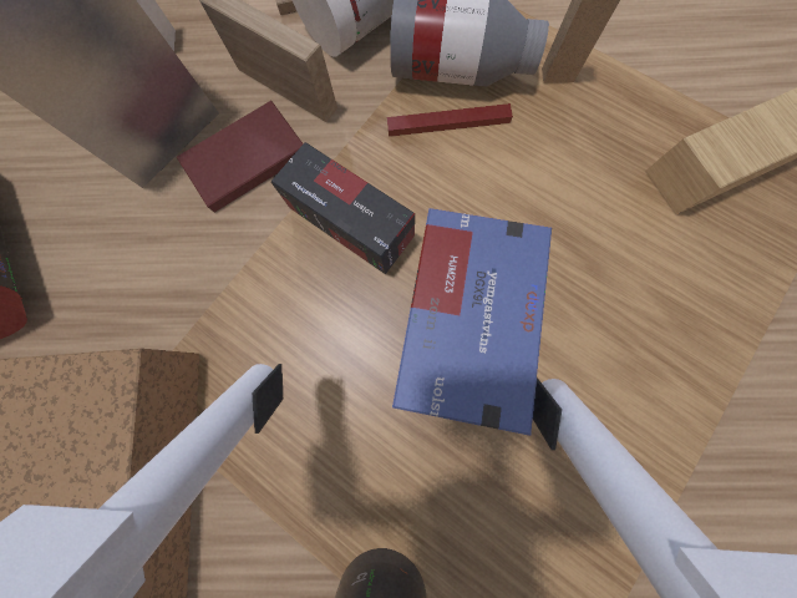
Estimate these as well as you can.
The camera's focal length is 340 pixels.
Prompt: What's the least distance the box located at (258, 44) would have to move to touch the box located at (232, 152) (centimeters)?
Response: 1.2

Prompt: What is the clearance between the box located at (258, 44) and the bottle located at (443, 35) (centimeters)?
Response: 4.3

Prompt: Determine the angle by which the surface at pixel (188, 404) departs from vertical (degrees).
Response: 0

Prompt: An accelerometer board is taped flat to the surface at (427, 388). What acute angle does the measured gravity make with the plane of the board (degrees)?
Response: 90

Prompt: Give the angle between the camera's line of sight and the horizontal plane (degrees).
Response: 78

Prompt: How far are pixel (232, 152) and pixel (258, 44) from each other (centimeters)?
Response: 7.0

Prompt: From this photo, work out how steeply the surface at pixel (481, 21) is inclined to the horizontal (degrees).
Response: 24

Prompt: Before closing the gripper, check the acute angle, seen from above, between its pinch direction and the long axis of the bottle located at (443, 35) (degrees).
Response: 6

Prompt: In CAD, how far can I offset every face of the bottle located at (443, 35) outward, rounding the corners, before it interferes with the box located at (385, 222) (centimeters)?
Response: 8.5

